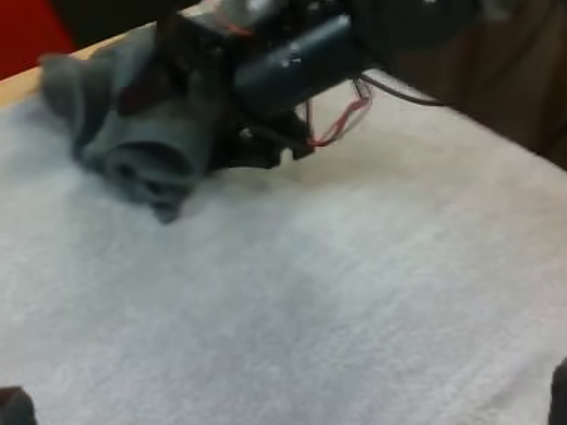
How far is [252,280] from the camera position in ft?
2.094

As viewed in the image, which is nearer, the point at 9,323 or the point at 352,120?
the point at 9,323

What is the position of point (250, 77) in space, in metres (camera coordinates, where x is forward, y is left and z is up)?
(0.573, 0.021, 0.085)

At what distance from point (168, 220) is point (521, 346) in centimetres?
26.4

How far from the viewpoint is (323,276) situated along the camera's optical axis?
65.2 centimetres

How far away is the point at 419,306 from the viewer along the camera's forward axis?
2.095 ft

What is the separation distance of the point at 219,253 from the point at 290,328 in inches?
3.42

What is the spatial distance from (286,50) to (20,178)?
0.844 feet

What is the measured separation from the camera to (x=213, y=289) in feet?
2.055

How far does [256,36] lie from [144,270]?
0.593 ft

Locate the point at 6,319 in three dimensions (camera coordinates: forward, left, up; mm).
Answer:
(582, 178, -69)

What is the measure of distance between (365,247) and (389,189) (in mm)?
81

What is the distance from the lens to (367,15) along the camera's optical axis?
0.528 m

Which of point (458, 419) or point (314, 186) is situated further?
point (314, 186)

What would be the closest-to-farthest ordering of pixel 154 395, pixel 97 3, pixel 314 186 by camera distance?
1. pixel 154 395
2. pixel 314 186
3. pixel 97 3

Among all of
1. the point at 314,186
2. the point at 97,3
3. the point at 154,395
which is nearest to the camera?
the point at 154,395

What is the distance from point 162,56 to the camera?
2.001 feet

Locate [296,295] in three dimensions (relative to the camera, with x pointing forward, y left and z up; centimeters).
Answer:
(63.2, -0.9, -5.8)

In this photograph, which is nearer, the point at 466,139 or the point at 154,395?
the point at 154,395

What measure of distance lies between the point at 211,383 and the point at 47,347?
0.106 metres

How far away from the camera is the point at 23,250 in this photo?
2.082 feet

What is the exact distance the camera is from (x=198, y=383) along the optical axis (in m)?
0.559

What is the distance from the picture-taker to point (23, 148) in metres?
0.724
